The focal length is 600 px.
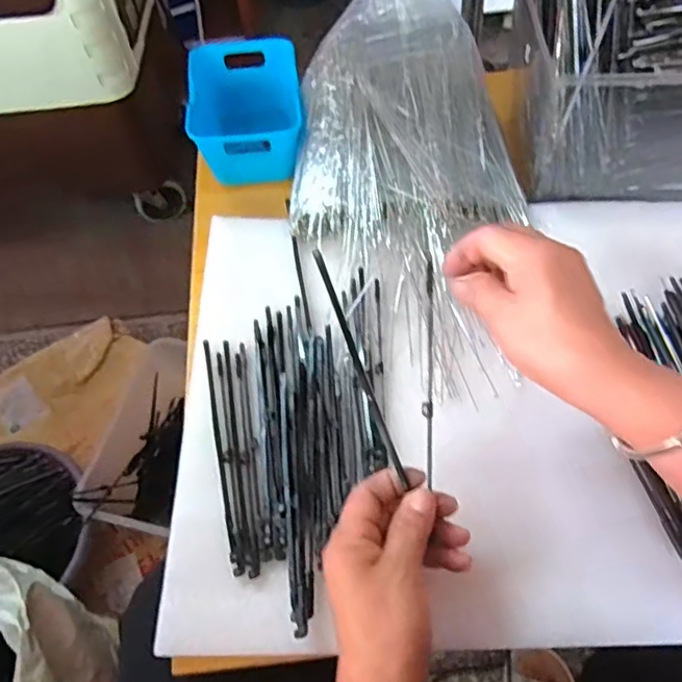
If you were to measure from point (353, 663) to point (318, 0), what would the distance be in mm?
1795

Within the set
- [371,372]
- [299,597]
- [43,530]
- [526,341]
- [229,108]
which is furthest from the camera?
[43,530]

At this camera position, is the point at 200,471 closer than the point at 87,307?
Yes

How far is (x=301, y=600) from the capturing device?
1.206 feet

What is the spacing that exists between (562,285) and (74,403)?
3.139ft

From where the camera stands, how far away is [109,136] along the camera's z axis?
116.0cm

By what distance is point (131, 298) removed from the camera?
1180 mm

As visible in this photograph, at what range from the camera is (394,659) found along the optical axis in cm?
30.2

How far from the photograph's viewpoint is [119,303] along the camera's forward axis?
1176mm

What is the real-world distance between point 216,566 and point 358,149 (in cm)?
36.6

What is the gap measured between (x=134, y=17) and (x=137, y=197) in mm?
327

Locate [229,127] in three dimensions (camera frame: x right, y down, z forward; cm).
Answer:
(-12.1, -23.1, 67.8)

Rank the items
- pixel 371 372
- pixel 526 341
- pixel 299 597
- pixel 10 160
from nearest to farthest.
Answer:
pixel 526 341
pixel 299 597
pixel 371 372
pixel 10 160

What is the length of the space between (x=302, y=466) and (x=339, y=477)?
2.8 centimetres

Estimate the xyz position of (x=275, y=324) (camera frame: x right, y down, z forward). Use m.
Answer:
(-0.054, -0.013, 0.500)

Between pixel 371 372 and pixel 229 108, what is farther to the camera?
pixel 229 108

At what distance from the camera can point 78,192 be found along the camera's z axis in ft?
3.873

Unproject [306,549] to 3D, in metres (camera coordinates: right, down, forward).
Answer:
(-0.023, 0.138, 0.389)

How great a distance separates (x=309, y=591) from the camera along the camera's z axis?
37.4cm

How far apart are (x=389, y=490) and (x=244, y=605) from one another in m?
0.123

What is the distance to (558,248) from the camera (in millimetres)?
335

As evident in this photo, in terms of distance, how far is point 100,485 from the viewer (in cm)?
83.0

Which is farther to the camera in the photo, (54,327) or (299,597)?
(54,327)
